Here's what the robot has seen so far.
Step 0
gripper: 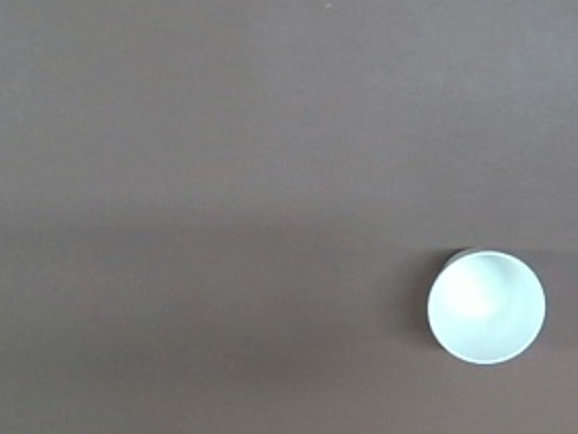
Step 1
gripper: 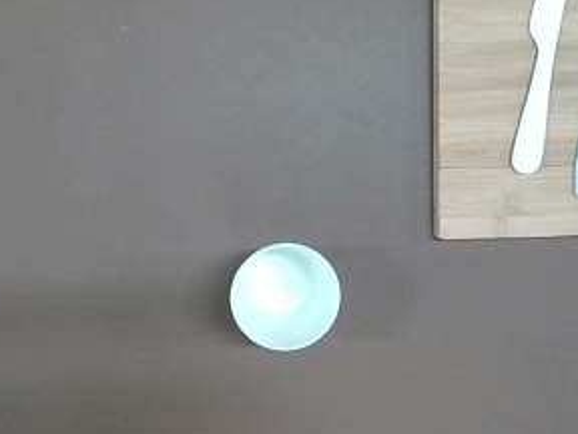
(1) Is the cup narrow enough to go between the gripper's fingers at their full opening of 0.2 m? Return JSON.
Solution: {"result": true}
